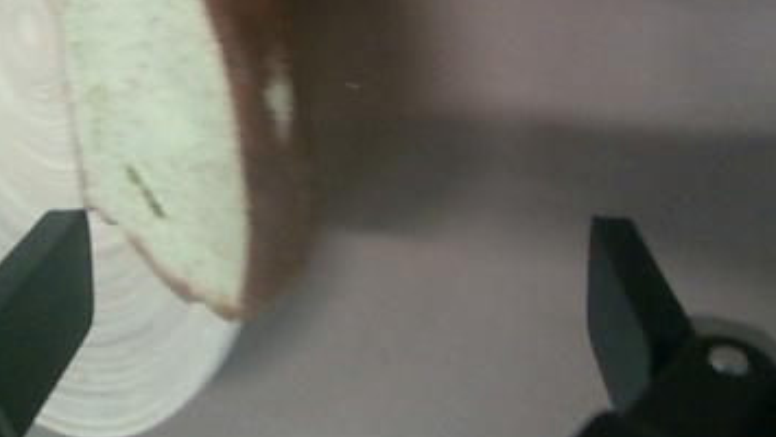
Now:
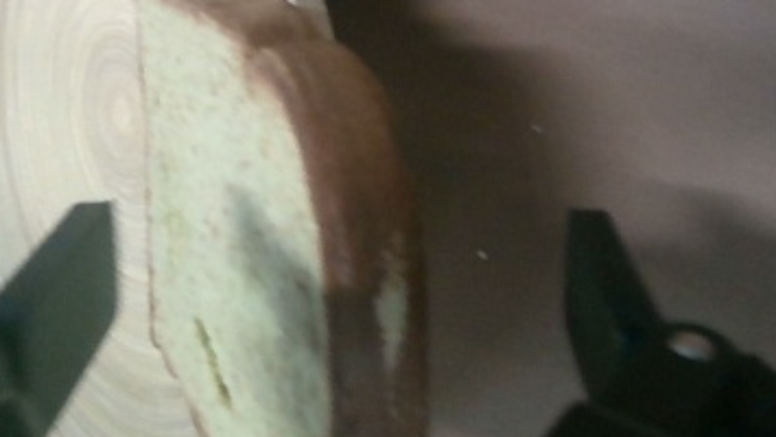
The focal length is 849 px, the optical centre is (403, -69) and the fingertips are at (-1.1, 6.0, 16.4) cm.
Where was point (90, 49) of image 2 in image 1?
out of view
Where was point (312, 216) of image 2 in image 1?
[214, 38]
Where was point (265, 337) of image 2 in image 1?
[186, 148]
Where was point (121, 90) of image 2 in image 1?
[25, 8]
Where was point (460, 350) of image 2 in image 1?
[340, 164]
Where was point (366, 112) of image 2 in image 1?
out of view
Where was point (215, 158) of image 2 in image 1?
[128, 25]
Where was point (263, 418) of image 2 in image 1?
[192, 209]
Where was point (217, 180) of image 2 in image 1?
[132, 42]
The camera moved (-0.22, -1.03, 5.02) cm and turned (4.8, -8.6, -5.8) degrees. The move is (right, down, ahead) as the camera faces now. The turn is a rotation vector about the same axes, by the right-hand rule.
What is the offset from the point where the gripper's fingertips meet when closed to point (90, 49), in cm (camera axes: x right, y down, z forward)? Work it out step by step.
In image 1: out of view, so can't triangulate
Depth ≈ 32.0 cm
Right of the camera = (x − centre x) × depth / focal length = (90 − 403) × 32.0 / 849 = -11.8 cm
Down from the camera = (y − centre y) × depth / focal length = (49 − (-69)) × 32.0 / 849 = 4.4 cm
Offset = (right, down, depth) − fingertips = (-11.8, 4.4, 32.0) − (-1.1, 6.0, 16.4) = (-10.7, -1.6, 15.6) cm
Would closing now pinch that exact spot? no
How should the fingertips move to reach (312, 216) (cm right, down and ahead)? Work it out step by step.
In image 1: (214, 38)
Lens distortion: small
With the camera's turn undone = (214, 38) rotated by (-4.8, 8.6, 5.8) degrees = (329, 95)
Parallax in y = 95 − 216 = -121 px
Pixels from centre = 95 − (-69) = 164 px
Depth = (focal length × move down − pixels from centre × move ahead) / parallax = (849 × (-1.03) − 164 × 5.02) / (-121) = (-874.47 − 823.28) / (-121) = -1697.75 / (-121) = 14.0 cm
Right of the camera = (x − centre x) × depth / focal length = (312 − 403) × 14.0 / 849 = -1.5 cm
Down from the camera = (y − centre y) × depth / focal length = (216 − (-69)) × 14.0 / 849 = 4.7 cm
Offset = (right, down, depth) − fingertips = (-1.5, 4.7, 14.0) − (-1.1, 6.0, 16.4) = (-0.4, -1.3, -2.4) cm
Would closing now pinch that exact spot? maybe
